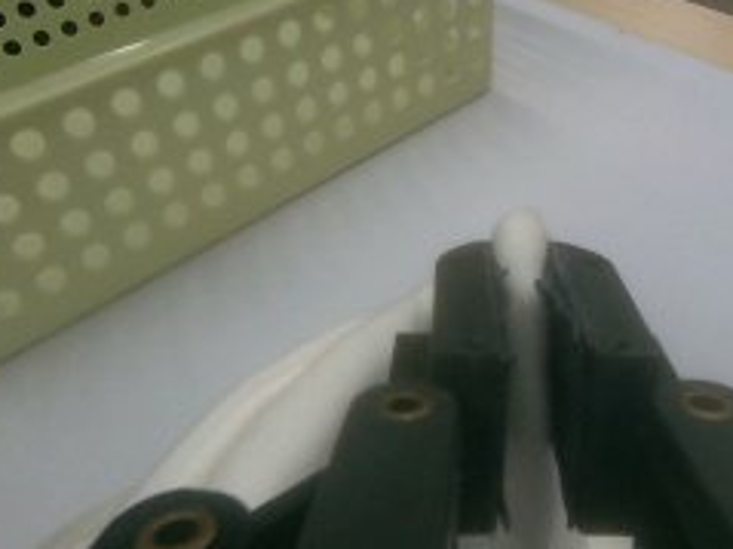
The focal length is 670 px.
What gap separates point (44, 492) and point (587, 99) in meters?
0.263

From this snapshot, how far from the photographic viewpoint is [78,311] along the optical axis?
249 mm

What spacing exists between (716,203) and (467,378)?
0.692 feet

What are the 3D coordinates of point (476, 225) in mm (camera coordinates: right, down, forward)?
(43, -19, 254)

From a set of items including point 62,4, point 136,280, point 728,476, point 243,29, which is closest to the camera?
point 728,476

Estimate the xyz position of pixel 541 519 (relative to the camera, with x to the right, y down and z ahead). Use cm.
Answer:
(2.3, 3.2, 8.5)

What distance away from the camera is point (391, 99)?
28.2cm

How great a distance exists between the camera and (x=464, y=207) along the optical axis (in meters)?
0.263

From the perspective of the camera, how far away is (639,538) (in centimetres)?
7.3

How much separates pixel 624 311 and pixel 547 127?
0.231 m

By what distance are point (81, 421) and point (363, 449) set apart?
18.1 centimetres

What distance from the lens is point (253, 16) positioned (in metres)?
0.221

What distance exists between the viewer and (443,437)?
65 millimetres

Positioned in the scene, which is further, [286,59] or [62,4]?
[62,4]

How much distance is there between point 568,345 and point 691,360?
0.139 metres

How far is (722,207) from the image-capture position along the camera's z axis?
0.787 feet

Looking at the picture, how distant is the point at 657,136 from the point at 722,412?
24.2 cm

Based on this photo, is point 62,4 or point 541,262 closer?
point 541,262

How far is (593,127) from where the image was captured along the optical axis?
0.288 meters

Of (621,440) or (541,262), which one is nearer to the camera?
(621,440)

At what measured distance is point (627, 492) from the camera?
2.96 inches

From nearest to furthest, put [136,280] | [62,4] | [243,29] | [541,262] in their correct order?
1. [541,262]
2. [243,29]
3. [136,280]
4. [62,4]

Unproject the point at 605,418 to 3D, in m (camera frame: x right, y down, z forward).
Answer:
(0.027, 0.016, 0.074)
